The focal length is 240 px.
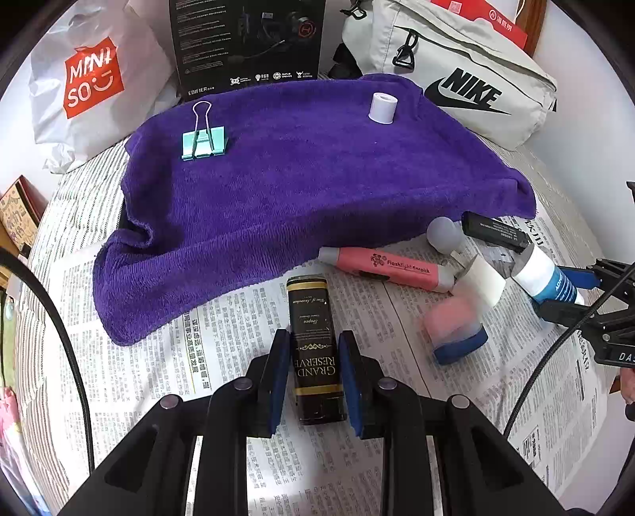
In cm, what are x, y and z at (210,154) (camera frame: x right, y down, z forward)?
(-9.2, -10.8, 18.4)

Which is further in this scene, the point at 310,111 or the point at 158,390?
the point at 310,111

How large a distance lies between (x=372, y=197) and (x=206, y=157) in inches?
6.11

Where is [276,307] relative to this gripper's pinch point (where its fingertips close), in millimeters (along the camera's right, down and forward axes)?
(-21, -17, 5)

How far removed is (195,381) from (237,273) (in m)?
0.064

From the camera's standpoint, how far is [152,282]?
0.103 metres

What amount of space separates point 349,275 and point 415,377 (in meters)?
0.072

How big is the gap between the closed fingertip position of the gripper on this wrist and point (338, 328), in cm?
1.5

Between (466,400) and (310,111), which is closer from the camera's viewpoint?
(466,400)

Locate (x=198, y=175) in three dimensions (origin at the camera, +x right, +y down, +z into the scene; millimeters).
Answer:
(-96, -84, 175)

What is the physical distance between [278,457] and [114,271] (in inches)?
4.97

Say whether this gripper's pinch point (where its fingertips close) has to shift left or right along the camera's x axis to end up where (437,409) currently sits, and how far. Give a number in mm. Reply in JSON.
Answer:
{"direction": "right", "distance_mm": 42}

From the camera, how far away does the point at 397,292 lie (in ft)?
0.472

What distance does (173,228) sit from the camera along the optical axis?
0.491 feet

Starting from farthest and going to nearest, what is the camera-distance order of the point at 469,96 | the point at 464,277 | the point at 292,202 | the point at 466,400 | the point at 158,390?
the point at 469,96 > the point at 292,202 > the point at 464,277 > the point at 158,390 > the point at 466,400

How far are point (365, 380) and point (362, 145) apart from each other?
20.6cm

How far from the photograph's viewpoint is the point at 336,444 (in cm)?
10.0

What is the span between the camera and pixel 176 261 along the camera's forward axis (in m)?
0.105

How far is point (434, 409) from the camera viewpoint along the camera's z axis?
66mm

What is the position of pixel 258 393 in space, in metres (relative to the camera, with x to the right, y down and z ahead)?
(-0.018, 0.039, 0.073)

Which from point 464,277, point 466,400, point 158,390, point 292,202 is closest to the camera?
point 466,400

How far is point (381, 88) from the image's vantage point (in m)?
0.236

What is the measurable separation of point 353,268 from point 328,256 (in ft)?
0.053

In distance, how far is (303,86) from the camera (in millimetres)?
215

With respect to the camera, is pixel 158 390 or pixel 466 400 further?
pixel 158 390

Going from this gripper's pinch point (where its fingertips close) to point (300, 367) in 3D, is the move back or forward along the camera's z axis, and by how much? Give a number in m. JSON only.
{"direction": "back", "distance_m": 0.021}

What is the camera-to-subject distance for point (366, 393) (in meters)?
0.072
